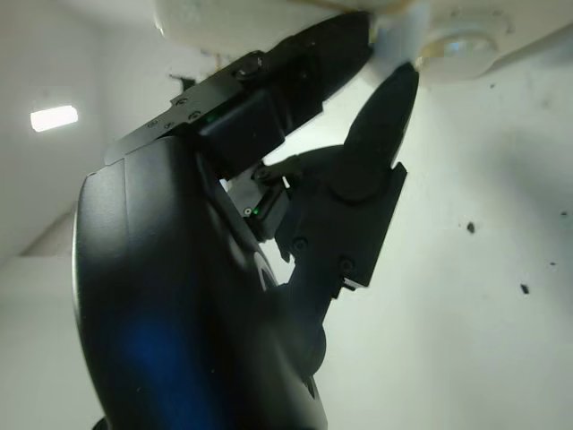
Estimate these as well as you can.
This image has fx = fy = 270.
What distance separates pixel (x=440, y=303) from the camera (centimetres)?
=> 14.9cm.
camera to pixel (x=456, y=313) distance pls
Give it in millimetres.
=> 141mm.
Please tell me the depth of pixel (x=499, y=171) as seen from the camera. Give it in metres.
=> 0.120m.
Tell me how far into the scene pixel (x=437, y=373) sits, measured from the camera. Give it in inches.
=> 6.0in.
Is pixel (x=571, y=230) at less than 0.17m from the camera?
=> Yes.
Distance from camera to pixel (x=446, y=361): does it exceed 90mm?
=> Yes.
